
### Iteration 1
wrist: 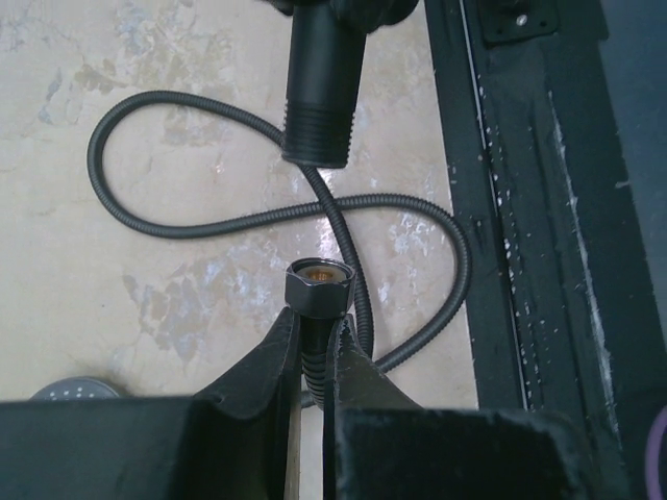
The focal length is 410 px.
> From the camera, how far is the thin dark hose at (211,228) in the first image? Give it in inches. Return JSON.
{"result_in": 15.8}
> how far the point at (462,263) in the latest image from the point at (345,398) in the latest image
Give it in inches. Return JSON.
{"result_in": 11.9}

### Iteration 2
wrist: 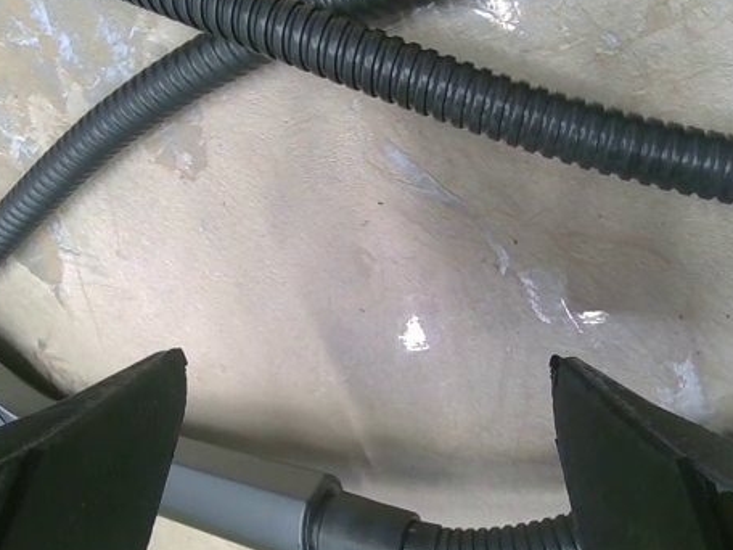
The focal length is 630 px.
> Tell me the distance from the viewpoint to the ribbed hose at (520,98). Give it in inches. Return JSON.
{"result_in": 4.9}
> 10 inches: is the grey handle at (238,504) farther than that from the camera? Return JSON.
{"result": false}
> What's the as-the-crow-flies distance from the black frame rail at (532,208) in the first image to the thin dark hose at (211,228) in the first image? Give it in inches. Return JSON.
{"result_in": 11.9}
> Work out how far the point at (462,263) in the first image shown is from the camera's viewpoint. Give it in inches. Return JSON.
{"result_in": 14.1}

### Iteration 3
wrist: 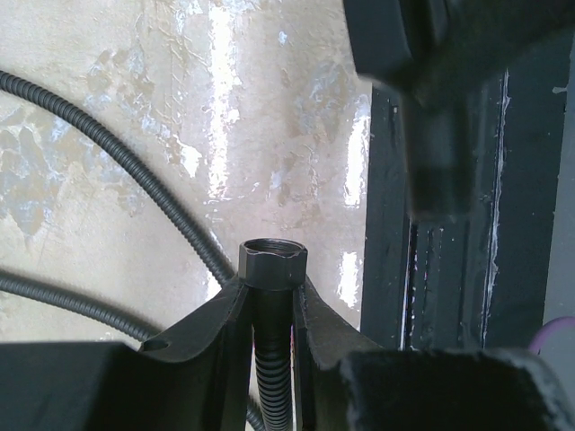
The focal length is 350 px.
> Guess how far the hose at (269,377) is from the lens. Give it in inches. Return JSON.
{"result_in": 5.0}

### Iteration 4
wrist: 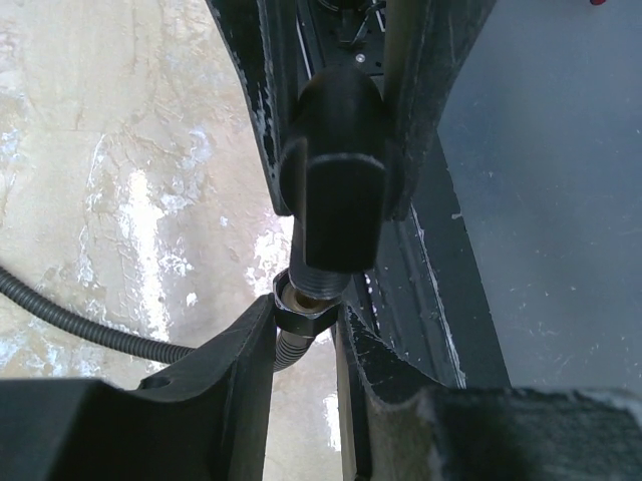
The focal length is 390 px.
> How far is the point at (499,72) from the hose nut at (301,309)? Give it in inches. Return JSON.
{"result_in": 16.7}
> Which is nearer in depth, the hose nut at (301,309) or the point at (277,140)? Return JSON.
{"result": "point at (277,140)"}
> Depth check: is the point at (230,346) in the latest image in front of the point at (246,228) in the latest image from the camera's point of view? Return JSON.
{"result": true}
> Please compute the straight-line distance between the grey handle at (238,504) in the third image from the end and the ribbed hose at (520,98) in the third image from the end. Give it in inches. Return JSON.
{"result_in": 5.8}
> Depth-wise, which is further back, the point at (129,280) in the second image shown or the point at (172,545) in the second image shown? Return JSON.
{"result": "point at (172,545) in the second image shown"}
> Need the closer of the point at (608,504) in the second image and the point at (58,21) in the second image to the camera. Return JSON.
{"result": "point at (608,504) in the second image"}
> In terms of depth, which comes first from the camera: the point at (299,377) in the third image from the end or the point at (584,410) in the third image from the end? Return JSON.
{"result": "point at (584,410) in the third image from the end"}
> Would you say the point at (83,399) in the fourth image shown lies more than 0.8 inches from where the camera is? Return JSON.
{"result": true}
